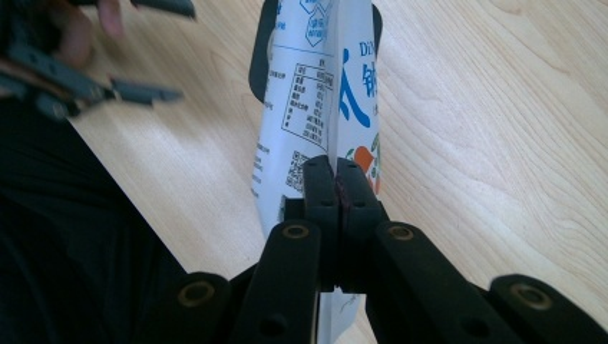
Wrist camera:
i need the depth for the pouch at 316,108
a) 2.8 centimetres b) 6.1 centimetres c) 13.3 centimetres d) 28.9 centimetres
c
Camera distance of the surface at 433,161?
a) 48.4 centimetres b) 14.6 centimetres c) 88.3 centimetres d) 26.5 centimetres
d
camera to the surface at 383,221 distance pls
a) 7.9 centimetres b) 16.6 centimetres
a
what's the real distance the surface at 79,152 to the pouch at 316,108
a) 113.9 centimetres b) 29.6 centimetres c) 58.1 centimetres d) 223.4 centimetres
b
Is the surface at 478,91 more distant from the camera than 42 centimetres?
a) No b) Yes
a
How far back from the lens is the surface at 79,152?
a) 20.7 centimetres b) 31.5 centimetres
b
